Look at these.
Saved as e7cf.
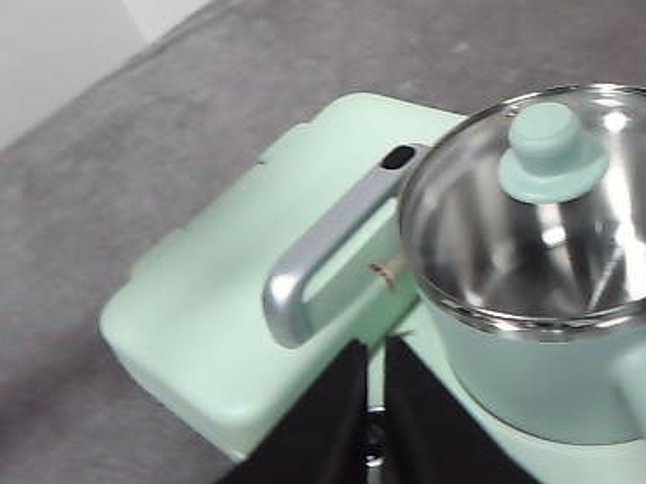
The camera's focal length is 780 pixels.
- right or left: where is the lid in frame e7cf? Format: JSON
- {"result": "right"}
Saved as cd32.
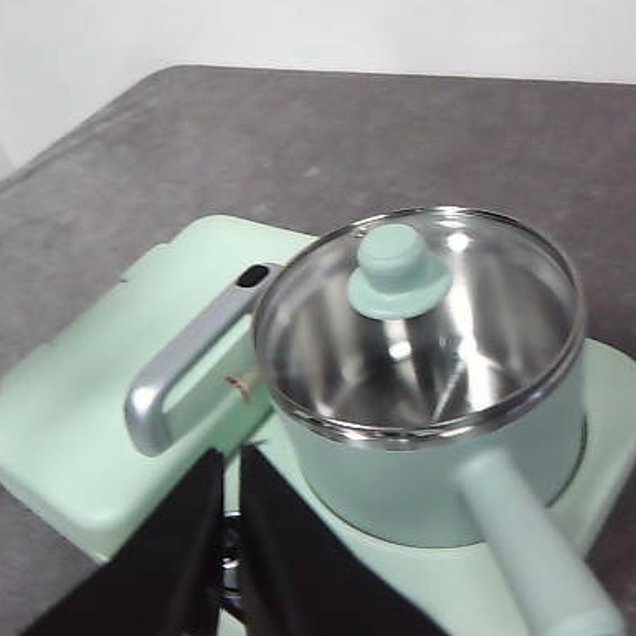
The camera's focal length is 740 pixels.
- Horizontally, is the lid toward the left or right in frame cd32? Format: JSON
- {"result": "right"}
